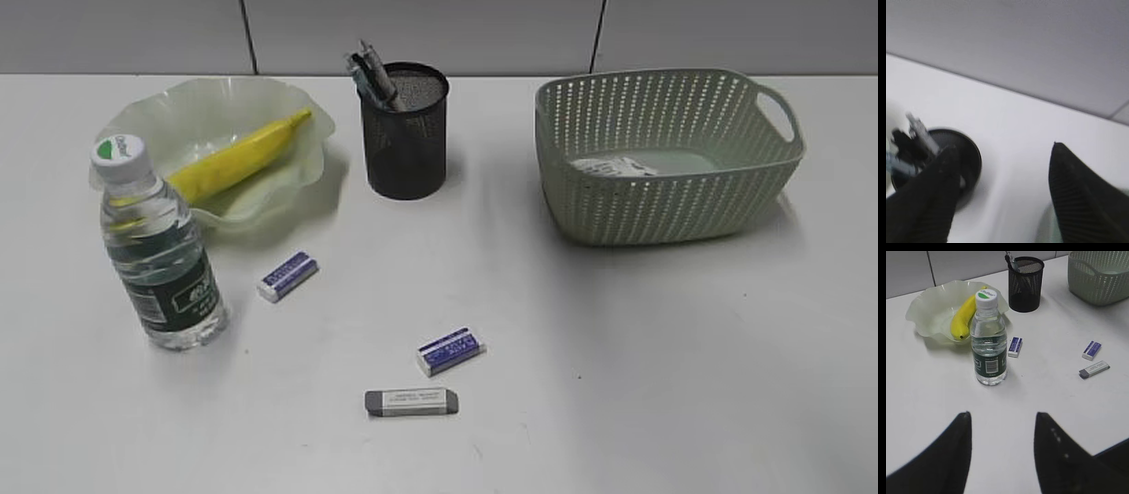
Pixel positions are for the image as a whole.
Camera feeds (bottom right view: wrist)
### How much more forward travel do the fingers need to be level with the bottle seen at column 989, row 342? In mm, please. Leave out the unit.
252

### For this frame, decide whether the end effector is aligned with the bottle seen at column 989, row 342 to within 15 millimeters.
no

